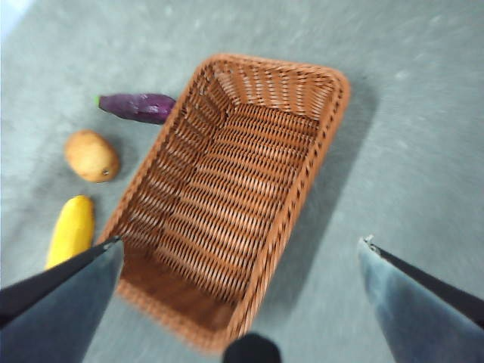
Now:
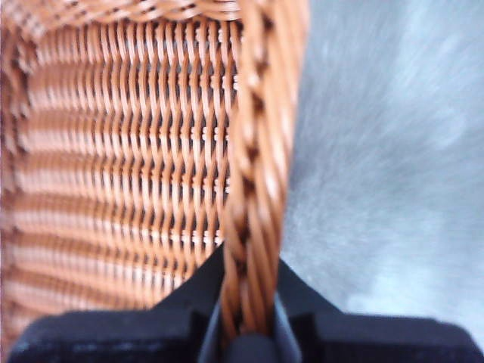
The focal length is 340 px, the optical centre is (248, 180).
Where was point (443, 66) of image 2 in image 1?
[381, 129]
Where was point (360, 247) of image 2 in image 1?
[343, 195]
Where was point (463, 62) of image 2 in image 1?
[388, 128]
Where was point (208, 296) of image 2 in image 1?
on the gripper
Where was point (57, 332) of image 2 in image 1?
on the gripper
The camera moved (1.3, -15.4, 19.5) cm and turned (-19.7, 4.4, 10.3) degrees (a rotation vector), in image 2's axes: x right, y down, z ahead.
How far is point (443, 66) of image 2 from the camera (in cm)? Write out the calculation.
In image 1: (381, 129)
Lens distortion: small
Corrected for the turn = (381, 129) rotated by (19.7, -4.4, -10.3) degrees = (344, -23)
Parallax in x = 344 - 443 = -99 px
Pixels from centre = 344 - 248 = 96 px
Depth = (focal length × move right - pixels from centre × move ahead) / parallax = (340 × 1.3 - 96 × 19.5) / (-99) = (442 - 1872) / (-99) = -1430 / (-99) = 14.4 cm
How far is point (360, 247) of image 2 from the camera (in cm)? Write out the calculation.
In image 1: (343, 195)
Lens distortion: small
Corrected for the turn = (343, 195) rotated by (19.7, -4.4, -10.3) degrees = (310, 60)
Parallax in y = 60 - 247 = -187 px
Pixels from centre = 60 - 180 = -120 px
Depth = (focal length × move down - pixels from centre × move ahead) / parallax = (340 × (-15.4) - (-120) × 19.5) / (-187) = (-5236 - (-2340)) / (-187) = -2896 / (-187) = 15.5 cm
